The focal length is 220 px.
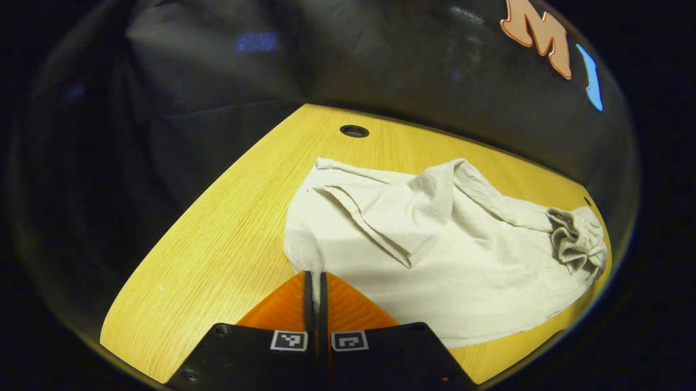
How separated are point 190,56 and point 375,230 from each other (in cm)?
51.1

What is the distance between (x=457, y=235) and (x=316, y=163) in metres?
0.19

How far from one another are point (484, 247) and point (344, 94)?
42.2 centimetres

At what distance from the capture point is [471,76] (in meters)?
0.33

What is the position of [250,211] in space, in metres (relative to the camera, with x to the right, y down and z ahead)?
(-0.098, 0.019, 0.198)

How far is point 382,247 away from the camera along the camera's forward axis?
0.18 metres

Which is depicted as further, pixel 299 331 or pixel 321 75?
pixel 321 75

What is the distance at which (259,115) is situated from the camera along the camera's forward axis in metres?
0.43

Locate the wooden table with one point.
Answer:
(214,245)

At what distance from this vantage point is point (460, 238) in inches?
7.77

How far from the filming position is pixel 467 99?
1.222ft

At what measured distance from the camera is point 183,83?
30.0 centimetres

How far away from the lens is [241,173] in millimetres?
244

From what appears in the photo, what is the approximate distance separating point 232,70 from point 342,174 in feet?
1.20

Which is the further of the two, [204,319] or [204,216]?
[204,216]

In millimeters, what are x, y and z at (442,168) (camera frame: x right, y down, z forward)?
(96, -29, 198)

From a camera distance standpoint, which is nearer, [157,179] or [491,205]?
[491,205]

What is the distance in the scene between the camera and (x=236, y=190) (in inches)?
8.58
